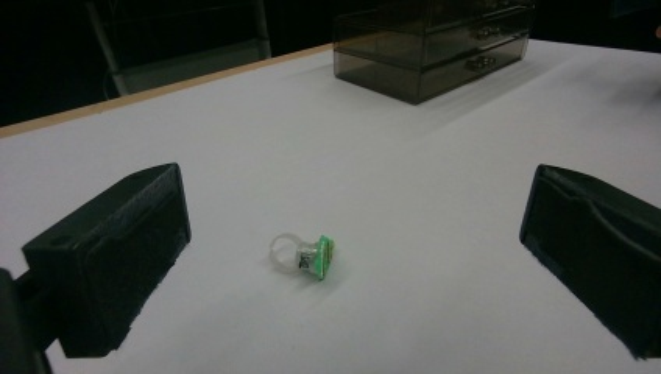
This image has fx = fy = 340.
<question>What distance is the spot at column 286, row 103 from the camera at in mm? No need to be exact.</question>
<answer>372</answer>
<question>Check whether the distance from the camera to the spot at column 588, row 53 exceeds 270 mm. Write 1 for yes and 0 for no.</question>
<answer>1</answer>
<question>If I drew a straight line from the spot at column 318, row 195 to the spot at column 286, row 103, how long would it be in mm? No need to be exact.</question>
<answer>172</answer>
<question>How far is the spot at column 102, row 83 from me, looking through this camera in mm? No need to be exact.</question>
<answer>1257</answer>
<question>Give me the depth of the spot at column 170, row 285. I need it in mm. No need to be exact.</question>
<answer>177</answer>
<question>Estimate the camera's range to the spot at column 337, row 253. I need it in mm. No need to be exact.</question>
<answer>192</answer>
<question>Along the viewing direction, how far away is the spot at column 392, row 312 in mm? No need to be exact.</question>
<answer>160</answer>
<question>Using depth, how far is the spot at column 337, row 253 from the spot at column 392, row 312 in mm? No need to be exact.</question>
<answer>46</answer>
